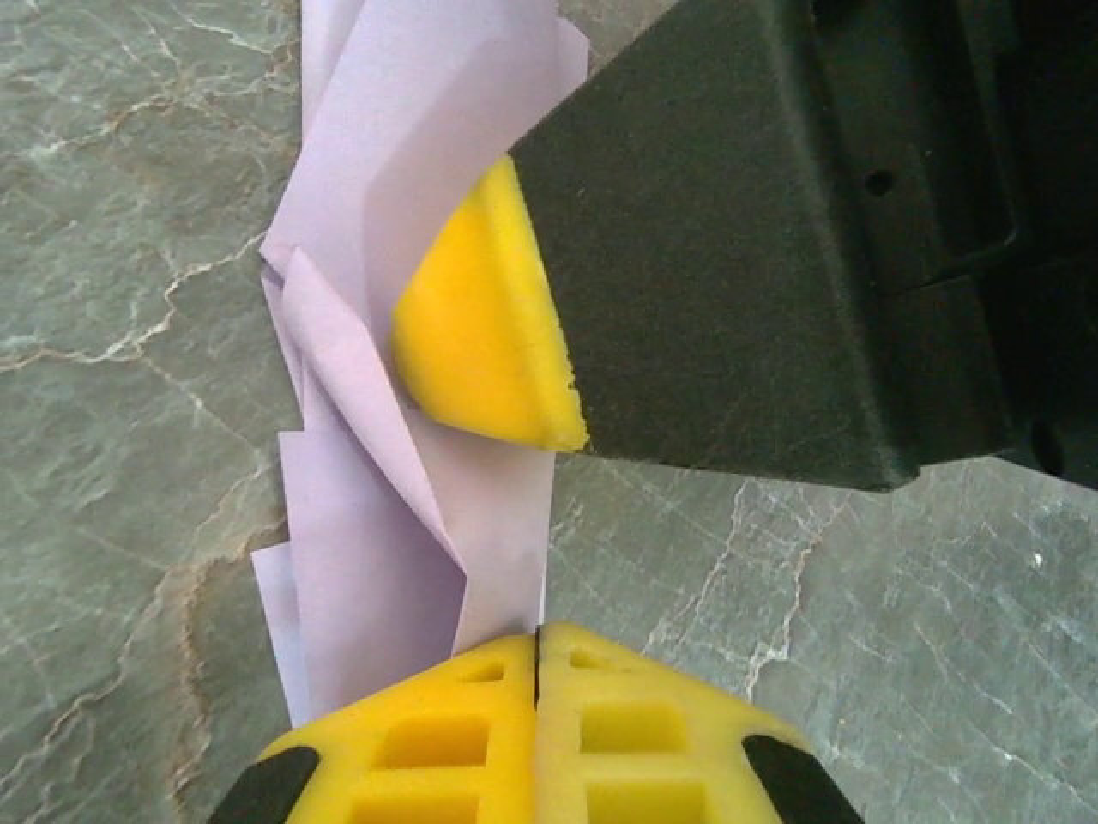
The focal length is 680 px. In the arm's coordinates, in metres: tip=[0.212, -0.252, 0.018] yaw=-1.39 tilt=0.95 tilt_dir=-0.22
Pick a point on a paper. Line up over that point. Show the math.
Paper: pixel (409, 562)
Going straight down, the gripper lands at: (519, 666)
Error right in the image ~ -0.018 m
Error up in the image ~ 0.014 m
Image right, in the arm's axes = (cos(yaw), sin(yaw)) = (cos(-1.39), sin(-1.39)) = (0.180, -0.984)
Image up, in the arm's axes = (-sin(yaw), cos(yaw)) = (0.984, 0.180)
Move = error right * image right + error up * image up = -0.018 * (0.180, -0.984) + 0.014 * (0.984, 0.180) = (0.011, 0.020) m
New position = tip + move = (0.212, -0.252) + (0.011, 0.020) = (0.223, -0.232) m
Length of the move = sqrt(0.011**2 + 0.020**2) = 0.023 m
Lined up before moving (within 0.02 m)? 0.023 >= 0.02, so no
